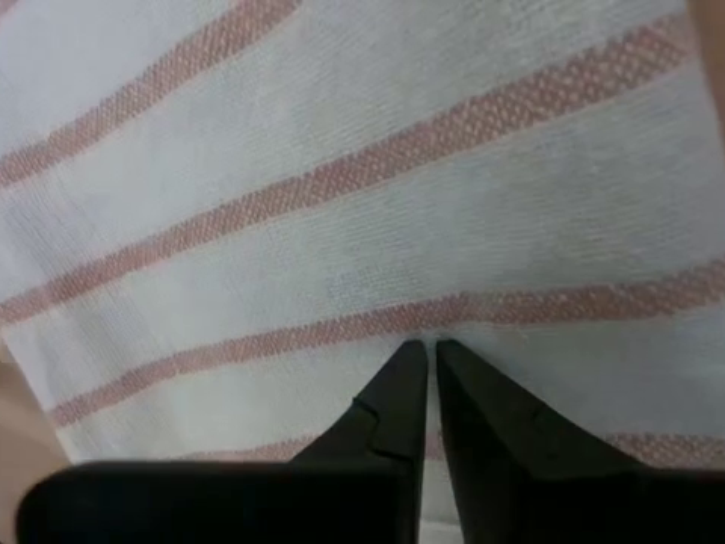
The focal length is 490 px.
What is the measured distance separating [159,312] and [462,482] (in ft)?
0.319

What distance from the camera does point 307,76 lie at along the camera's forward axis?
0.096 m

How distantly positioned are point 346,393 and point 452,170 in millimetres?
63

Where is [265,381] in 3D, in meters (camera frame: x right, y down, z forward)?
(-0.026, 0.029, 0.132)

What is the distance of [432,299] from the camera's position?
0.102 meters

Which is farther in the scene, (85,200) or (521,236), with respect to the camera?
(85,200)

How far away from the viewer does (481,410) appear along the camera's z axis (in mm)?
71

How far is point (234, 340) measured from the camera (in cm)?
13.2

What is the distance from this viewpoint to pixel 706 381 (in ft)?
0.275

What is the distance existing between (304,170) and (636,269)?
0.221 feet

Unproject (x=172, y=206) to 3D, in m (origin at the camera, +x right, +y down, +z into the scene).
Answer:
(-0.047, -0.016, 0.124)

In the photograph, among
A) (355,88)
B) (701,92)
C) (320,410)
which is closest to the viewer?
(701,92)

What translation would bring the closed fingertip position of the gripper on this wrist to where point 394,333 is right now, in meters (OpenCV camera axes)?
(-0.010, -0.005, 0.002)

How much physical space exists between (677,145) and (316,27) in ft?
0.217

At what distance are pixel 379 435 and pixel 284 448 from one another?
8.4 centimetres

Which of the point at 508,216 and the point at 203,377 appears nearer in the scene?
the point at 508,216

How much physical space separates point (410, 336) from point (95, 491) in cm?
7.9

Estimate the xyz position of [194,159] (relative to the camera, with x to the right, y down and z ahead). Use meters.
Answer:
(-0.039, -0.026, 0.116)

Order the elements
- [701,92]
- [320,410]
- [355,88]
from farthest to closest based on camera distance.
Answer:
1. [320,410]
2. [355,88]
3. [701,92]

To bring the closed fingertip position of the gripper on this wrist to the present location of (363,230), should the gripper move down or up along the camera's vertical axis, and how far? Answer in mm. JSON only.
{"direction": "up", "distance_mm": 28}

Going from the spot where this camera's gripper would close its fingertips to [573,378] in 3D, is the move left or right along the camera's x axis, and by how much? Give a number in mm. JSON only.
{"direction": "right", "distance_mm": 25}

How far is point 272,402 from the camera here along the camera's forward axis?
0.134 metres

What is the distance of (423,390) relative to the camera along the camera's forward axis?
0.079 m

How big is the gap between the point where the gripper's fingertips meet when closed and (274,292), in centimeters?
4.3

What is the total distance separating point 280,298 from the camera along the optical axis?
0.393 ft

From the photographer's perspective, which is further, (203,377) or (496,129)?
(203,377)

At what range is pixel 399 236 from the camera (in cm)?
10.0
